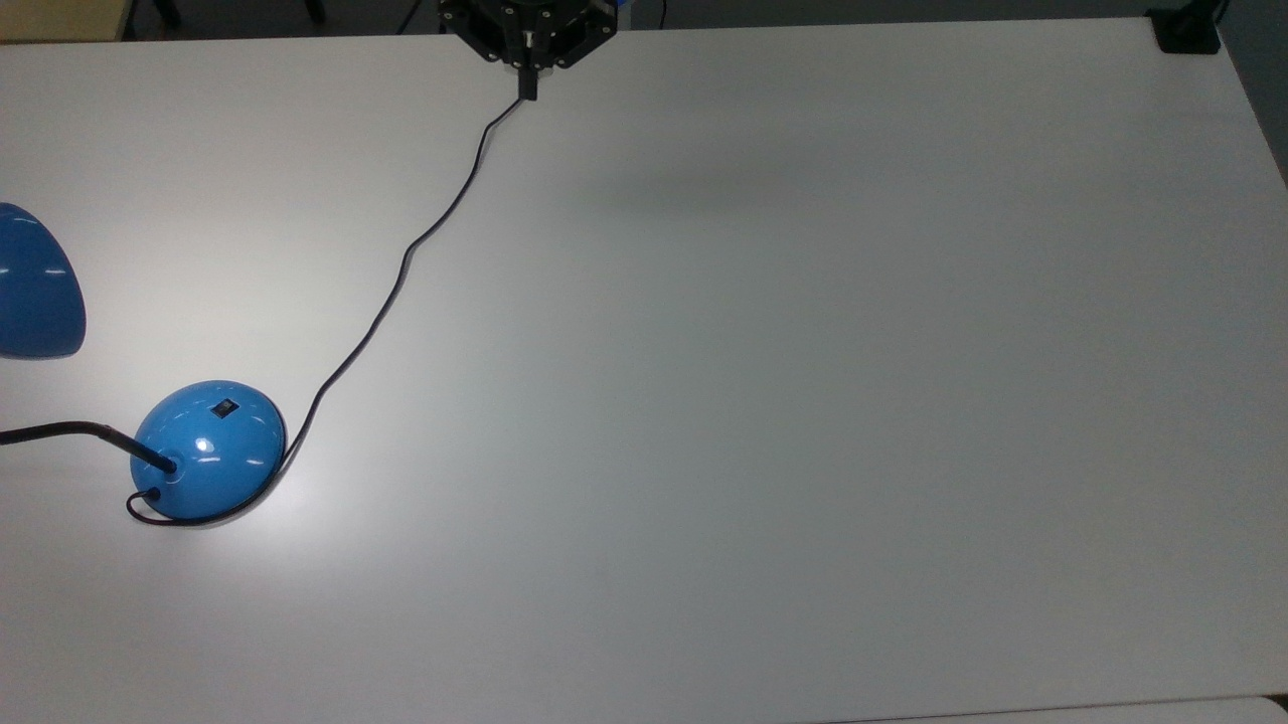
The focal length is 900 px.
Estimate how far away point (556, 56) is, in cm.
66.0
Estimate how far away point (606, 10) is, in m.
0.630
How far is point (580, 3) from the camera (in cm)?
61.0
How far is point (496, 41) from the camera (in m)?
0.656
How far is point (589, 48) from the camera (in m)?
0.649
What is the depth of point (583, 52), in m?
0.653
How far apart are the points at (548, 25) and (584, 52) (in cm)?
4.2
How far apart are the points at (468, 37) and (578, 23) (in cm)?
8.0
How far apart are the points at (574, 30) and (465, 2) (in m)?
0.083
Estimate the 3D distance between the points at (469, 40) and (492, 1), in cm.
4.3
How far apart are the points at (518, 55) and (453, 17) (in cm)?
5.6
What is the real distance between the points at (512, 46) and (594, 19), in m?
0.061
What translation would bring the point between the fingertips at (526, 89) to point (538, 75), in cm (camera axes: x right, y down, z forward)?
1.3, -0.3, -2.6
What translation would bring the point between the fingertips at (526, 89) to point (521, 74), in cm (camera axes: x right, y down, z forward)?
0.1, -0.1, -3.3
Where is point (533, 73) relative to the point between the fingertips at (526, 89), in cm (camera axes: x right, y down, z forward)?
1.0, -0.2, -3.3
